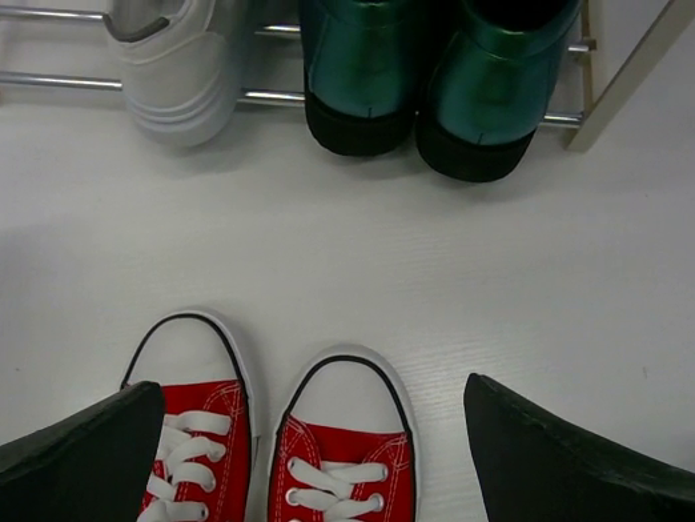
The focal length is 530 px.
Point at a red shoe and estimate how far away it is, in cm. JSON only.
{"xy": [344, 466], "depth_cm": 28.4}
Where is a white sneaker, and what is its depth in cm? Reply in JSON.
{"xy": [181, 49], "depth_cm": 29.6}
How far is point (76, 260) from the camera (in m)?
0.367
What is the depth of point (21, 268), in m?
0.367
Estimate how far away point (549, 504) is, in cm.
9.1
